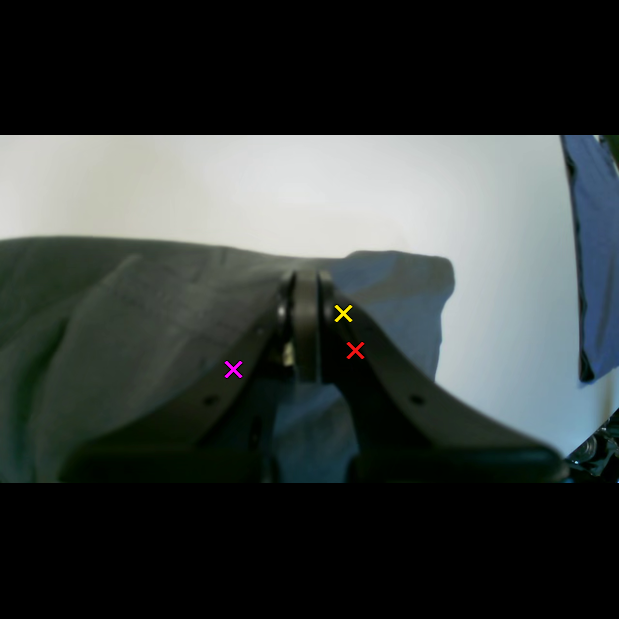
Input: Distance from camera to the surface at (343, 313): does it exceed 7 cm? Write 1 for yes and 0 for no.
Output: 1
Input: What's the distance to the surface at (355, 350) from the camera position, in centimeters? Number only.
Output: 8
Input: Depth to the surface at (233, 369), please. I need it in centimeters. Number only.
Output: 7
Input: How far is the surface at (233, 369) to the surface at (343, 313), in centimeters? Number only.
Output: 4
